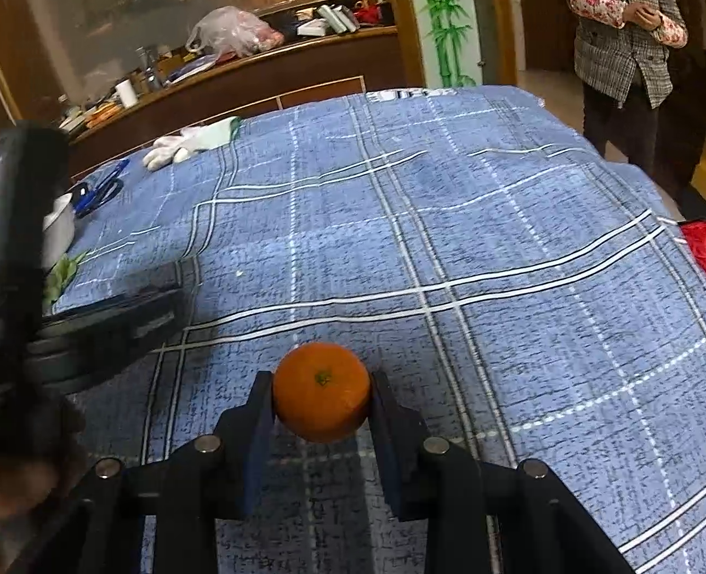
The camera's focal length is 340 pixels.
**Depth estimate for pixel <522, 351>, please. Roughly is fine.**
136 mm

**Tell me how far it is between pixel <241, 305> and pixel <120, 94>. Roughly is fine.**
841 mm

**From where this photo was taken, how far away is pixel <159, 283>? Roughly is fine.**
212 mm

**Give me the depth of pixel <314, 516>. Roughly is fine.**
104 mm

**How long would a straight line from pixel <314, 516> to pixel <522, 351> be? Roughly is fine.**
110 mm

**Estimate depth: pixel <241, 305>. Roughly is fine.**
184 mm

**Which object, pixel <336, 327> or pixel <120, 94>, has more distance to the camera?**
pixel <120, 94>

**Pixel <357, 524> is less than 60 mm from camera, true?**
no

